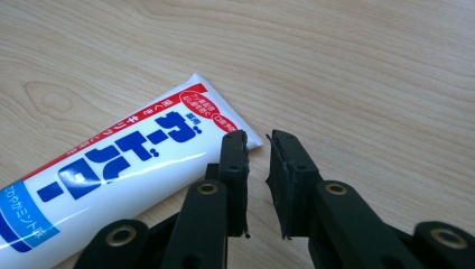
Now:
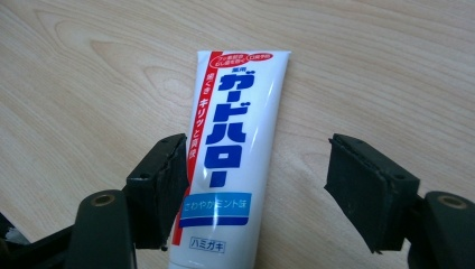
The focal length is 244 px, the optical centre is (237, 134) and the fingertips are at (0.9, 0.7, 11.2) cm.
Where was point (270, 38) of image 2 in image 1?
[160, 52]
